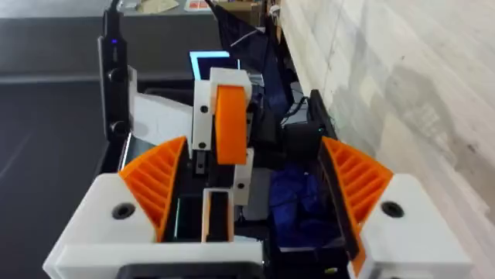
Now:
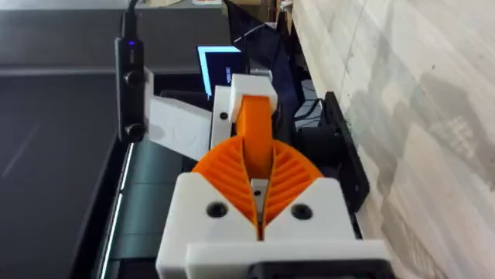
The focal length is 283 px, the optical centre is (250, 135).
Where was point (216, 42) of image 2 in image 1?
[208, 47]
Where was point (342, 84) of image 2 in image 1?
[325, 81]
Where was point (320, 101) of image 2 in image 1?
[306, 99]
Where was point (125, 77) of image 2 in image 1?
[109, 75]
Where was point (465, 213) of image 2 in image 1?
[434, 195]
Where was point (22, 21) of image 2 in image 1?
[12, 29]
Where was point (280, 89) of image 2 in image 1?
[270, 91]
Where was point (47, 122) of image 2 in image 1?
[39, 131]
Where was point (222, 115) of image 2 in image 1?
[202, 108]
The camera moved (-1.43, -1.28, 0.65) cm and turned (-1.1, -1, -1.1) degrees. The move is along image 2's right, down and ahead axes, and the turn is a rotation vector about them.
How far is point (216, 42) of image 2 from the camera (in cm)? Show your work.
In image 1: (208, 47)
Lens distortion: small
With the camera's turn undone = (208, 47) rotated by (1.1, 1, 1.1) degrees = (215, 40)
Parallax in y = 40 - 42 = -2 px, too small to triangulate
Depth: about 344.3 cm
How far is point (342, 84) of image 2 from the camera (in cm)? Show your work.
In image 1: (325, 81)
Lens distortion: small
With the camera's turn undone = (325, 81) rotated by (1.1, 1, 1.1) degrees = (332, 77)
Parallax in x = 332 - 342 = -10 px
Pixels from centre = 332 - 250 = 82 px
Depth = (focal length * move right - pixels from centre * move ahead) / parallax = (283 * (-1.43) - 82 * 0.65) / (-10) = (-404.69 - 53.3) / (-10) = -457.99 / (-10) = 45.8 cm
